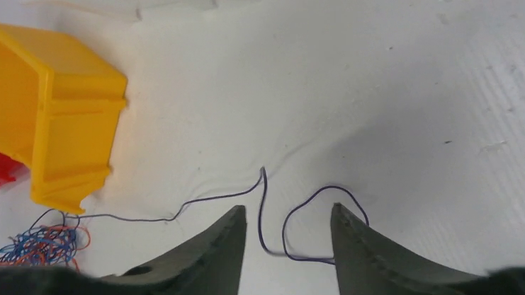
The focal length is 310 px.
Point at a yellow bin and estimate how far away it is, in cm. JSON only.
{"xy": [54, 120], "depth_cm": 26.9}
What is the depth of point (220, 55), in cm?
26.0
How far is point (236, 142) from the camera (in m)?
0.272
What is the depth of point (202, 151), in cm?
29.3
